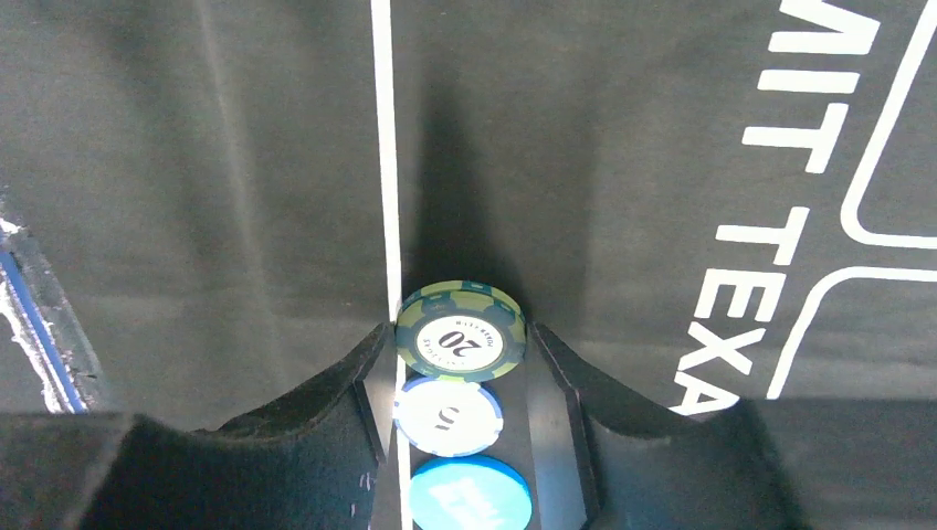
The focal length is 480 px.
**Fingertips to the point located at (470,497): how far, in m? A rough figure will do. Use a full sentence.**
Measured at the fingertips, my distance to the point located at (470,497) is 0.08 meters.

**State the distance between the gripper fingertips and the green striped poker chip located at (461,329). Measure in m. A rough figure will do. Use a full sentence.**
The green striped poker chip located at (461,329) lies roughly 0.01 meters from the fingertips.

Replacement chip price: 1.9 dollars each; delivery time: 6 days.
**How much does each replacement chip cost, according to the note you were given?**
1.9 dollars each

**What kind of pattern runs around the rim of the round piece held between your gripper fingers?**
Its rim has alternating yellow-green and dark green blocks.

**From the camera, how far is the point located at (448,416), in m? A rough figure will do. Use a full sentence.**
From the look of it, the point located at (448,416) is 0.17 meters from the camera.

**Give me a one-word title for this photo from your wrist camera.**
Chips

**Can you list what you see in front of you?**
I see three round chips, my dark gripper fingers, a dark mat with white lines and lettering, and a strip with blue and white at the left.

